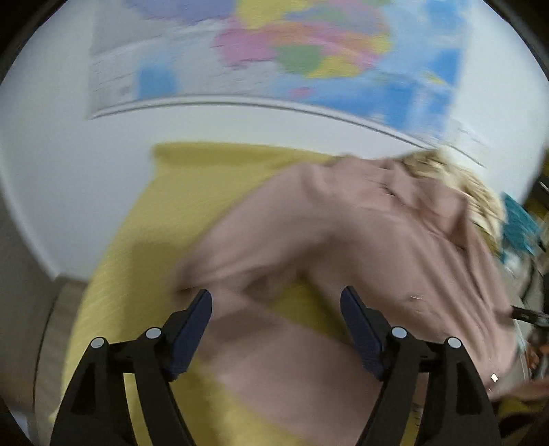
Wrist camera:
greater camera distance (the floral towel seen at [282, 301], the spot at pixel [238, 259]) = No floral towel visible.
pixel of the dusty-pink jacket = [394, 233]
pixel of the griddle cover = Can't see any griddle cover.
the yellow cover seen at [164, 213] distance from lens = 31.5cm.
